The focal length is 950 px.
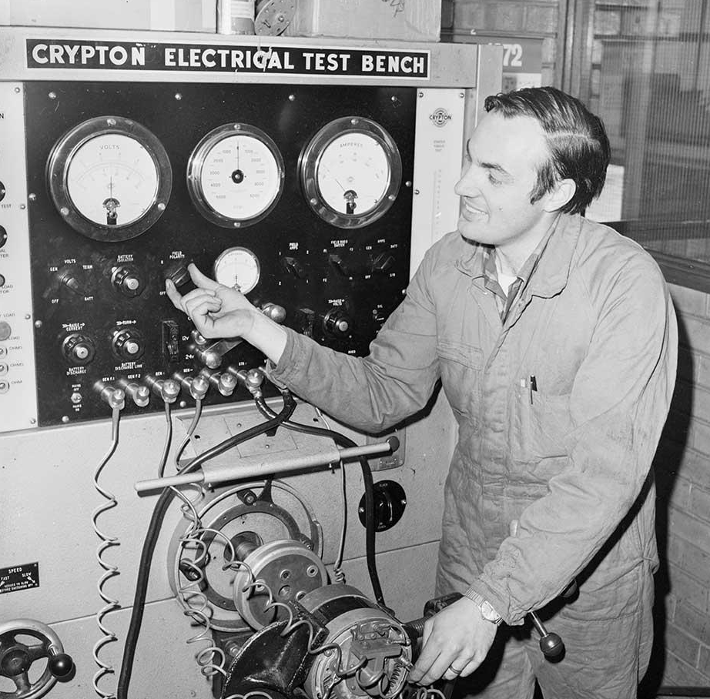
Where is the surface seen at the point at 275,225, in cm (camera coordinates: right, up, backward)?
(-16, 24, -187)

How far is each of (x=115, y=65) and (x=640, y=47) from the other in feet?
6.41

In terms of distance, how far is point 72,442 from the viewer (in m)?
1.74

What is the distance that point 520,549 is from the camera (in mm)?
1645

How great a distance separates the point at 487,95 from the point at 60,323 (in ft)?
3.30

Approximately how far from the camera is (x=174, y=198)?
1754 mm

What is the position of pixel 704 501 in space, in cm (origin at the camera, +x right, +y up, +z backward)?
(100, -43, -272)

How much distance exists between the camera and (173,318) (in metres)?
1.81

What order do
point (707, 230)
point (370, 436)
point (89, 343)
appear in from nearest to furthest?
point (89, 343) → point (370, 436) → point (707, 230)

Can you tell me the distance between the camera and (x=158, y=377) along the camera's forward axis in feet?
5.94

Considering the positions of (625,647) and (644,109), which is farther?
(644,109)

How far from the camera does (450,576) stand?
210 centimetres

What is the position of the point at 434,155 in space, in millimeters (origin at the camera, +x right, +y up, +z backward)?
(169, 411, -2024)

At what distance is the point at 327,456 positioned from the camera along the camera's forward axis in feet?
6.04

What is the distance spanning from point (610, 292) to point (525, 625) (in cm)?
74

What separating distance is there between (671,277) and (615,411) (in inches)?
48.3

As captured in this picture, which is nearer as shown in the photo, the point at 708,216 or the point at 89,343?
the point at 89,343

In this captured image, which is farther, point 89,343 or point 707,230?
point 707,230

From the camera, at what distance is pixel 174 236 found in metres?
1.78

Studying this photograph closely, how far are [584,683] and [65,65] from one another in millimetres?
1561

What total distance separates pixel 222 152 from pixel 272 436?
56cm

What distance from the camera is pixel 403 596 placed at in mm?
2222

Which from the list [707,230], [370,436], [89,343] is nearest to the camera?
[89,343]
